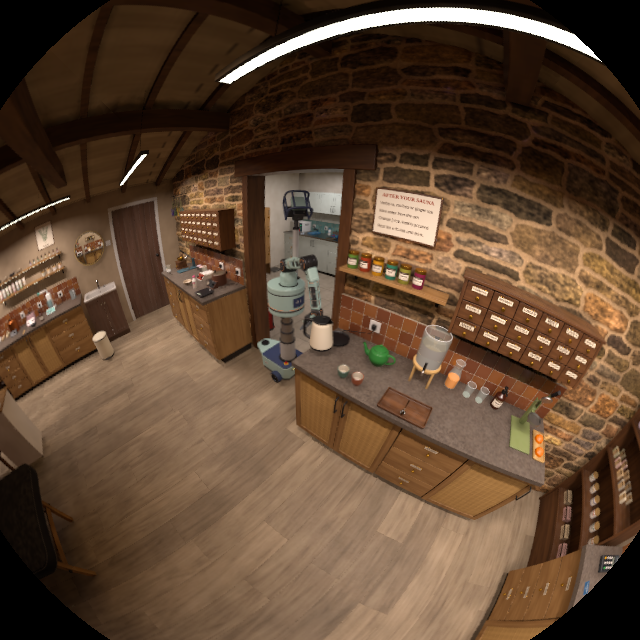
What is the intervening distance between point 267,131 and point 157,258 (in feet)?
10.068

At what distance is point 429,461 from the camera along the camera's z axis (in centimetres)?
110.2

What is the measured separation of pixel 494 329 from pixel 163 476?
2609 mm

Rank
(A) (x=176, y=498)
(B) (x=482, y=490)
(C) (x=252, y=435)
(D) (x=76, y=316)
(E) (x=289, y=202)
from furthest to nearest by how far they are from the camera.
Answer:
(E) (x=289, y=202)
(D) (x=76, y=316)
(C) (x=252, y=435)
(A) (x=176, y=498)
(B) (x=482, y=490)

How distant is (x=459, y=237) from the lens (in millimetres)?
1088

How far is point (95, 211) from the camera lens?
6.675 feet

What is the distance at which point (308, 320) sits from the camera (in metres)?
1.501

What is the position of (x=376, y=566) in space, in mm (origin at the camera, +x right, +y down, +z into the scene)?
(390, 1701, 897)

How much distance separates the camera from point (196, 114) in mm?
1376

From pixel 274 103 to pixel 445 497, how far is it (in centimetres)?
339.4

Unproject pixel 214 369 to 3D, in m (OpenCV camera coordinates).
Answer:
(-1.269, 0.595, 2.534)

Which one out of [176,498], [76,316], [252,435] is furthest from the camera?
[76,316]

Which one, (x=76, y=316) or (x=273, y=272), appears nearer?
(x=76, y=316)

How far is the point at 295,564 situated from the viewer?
92.0cm

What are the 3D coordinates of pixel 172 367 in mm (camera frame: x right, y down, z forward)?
(-1865, 601, 2465)

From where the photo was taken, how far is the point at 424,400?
1.226m

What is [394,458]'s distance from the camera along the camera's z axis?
128.4 cm

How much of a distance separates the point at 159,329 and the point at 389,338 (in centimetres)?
345.5

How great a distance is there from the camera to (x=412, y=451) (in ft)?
3.800

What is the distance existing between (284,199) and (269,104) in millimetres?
970

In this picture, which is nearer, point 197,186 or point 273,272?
point 197,186

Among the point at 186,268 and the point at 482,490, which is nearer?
the point at 482,490

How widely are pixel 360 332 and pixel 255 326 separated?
1.499 metres
